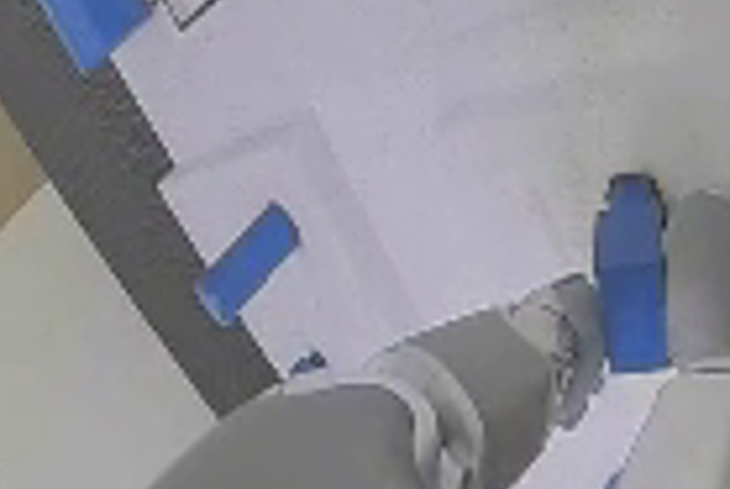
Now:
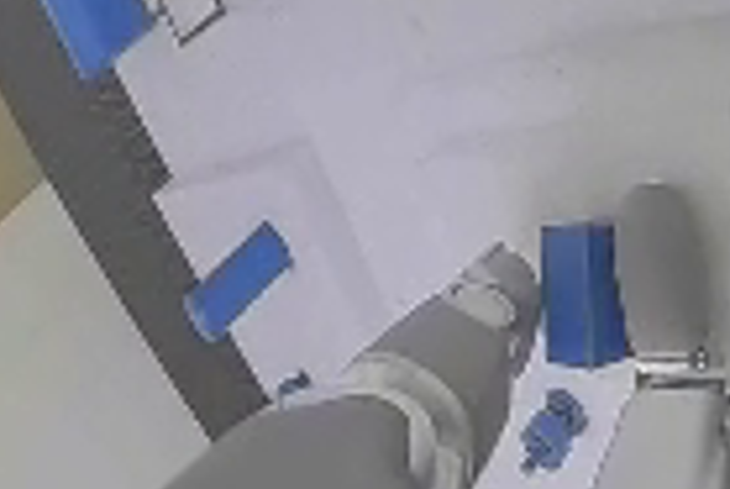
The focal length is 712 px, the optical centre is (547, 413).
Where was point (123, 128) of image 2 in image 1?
[124, 121]
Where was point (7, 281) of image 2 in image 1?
[15, 283]
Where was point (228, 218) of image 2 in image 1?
[234, 201]
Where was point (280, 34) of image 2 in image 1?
[281, 11]
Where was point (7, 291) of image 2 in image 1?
[15, 295]
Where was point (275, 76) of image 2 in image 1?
[277, 54]
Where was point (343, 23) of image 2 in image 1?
out of view
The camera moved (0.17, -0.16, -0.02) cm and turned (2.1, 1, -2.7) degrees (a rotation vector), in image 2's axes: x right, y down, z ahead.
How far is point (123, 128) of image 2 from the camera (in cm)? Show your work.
Match in image 1: (124, 121)
Lens distortion: too large to triangulate
Depth by eye ≈ 34.7 cm
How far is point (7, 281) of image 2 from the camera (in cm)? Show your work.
Match in image 1: (15, 283)
Lens distortion: too large to triangulate
Depth by eye ≈ 94.9 cm
